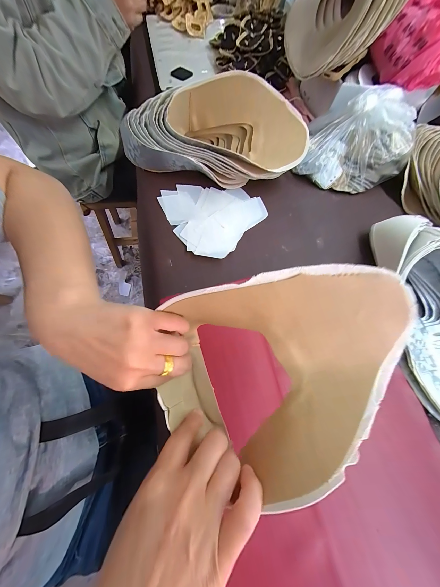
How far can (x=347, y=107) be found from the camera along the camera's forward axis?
36.0 cm

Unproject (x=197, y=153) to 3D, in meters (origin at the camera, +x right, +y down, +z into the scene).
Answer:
(-0.038, -0.234, 0.324)

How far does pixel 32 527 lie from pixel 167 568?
0.781ft

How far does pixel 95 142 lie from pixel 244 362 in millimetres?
696

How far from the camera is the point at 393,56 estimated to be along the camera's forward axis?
37.3 cm

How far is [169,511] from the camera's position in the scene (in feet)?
0.392

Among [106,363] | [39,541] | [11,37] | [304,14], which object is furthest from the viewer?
[304,14]

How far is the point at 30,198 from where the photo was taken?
7.99 inches

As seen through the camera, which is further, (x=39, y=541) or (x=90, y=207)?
(x=90, y=207)

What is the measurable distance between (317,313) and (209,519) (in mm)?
151

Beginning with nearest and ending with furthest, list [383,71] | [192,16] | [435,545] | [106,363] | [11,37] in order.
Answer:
1. [106,363]
2. [435,545]
3. [11,37]
4. [383,71]
5. [192,16]

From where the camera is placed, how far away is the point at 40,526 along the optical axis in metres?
0.219

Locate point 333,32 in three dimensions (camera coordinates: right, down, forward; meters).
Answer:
(0.197, -0.452, 0.334)

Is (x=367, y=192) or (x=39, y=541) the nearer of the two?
(x=39, y=541)

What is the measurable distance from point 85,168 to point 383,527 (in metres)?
0.851

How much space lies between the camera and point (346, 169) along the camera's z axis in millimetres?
378

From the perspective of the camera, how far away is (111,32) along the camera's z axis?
40.7 centimetres

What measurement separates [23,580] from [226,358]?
336mm

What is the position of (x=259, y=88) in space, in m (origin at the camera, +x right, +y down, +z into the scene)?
(0.065, -0.339, 0.320)

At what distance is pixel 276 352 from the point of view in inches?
6.36

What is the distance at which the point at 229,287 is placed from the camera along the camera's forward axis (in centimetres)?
12.9

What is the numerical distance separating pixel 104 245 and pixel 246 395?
3.998ft

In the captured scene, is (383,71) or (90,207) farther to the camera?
(90,207)
